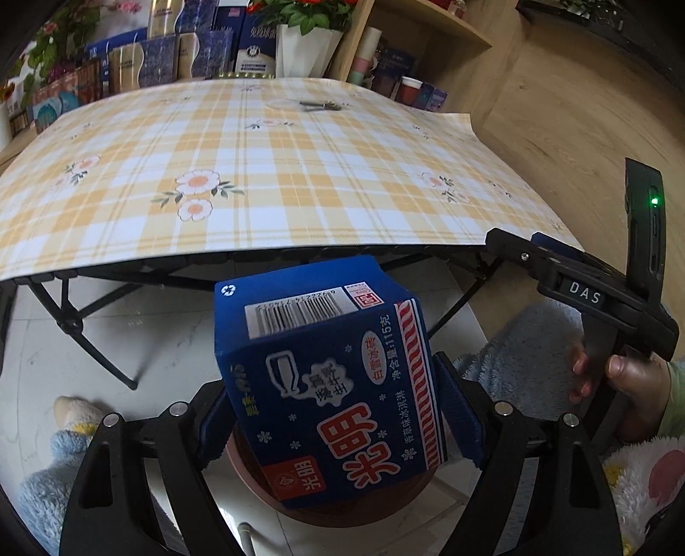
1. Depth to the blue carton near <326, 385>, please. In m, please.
Approximately 0.079 m
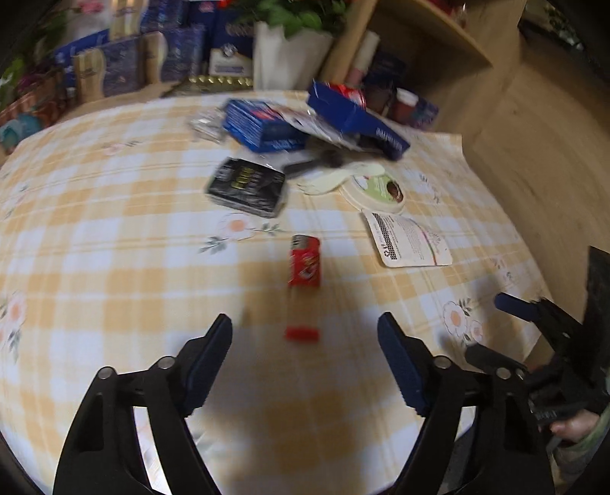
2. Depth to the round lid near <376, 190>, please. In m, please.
Approximately 0.248 m
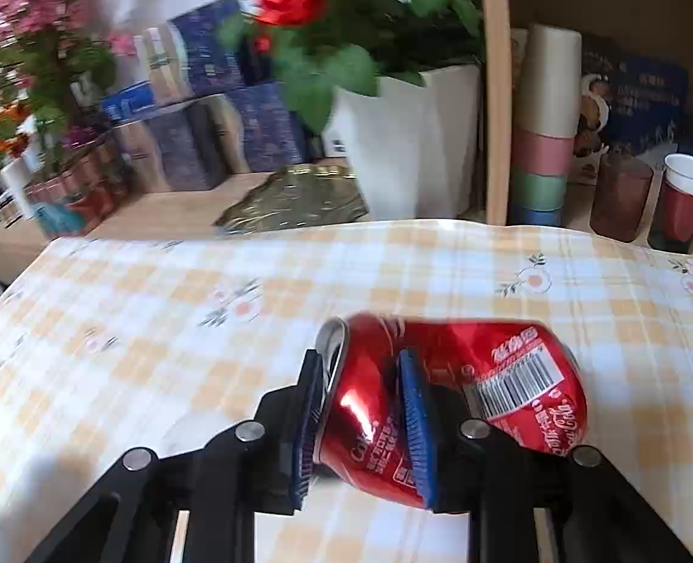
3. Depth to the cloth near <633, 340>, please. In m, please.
Approximately 0.225 m
